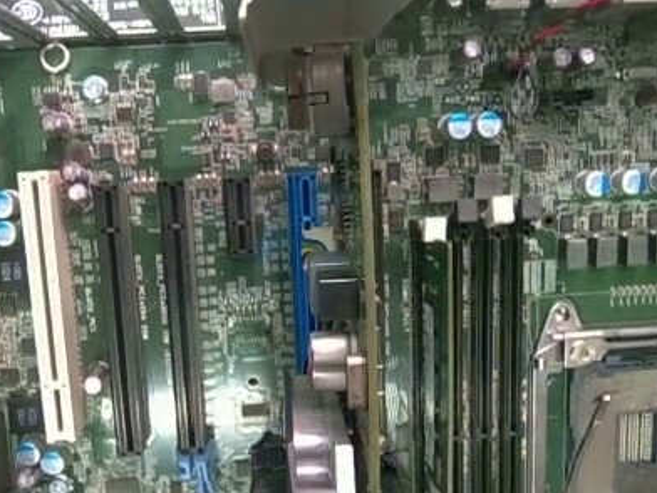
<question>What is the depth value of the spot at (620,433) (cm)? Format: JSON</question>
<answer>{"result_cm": 23.7}</answer>
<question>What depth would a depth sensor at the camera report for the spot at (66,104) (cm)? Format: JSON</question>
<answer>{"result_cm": 20.2}</answer>
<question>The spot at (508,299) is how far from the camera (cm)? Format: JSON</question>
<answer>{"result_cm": 22.3}</answer>
